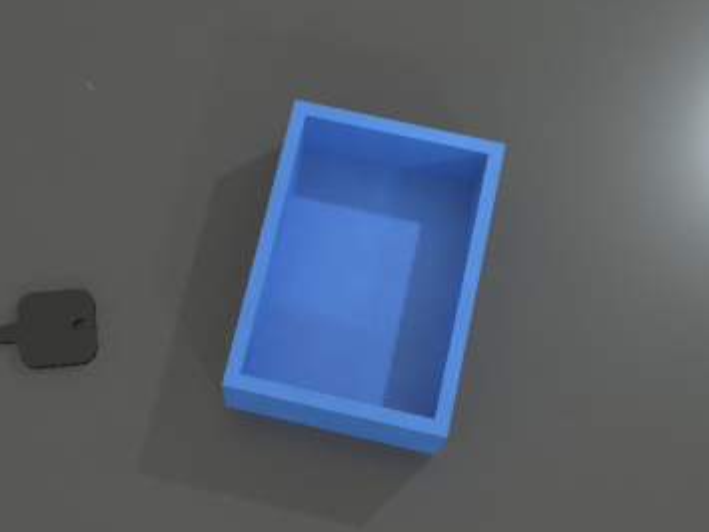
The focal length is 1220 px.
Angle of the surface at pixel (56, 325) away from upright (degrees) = 90
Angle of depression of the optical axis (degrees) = 71
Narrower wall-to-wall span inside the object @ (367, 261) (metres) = 0.06
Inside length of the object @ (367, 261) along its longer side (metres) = 0.08
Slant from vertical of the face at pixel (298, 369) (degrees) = 90
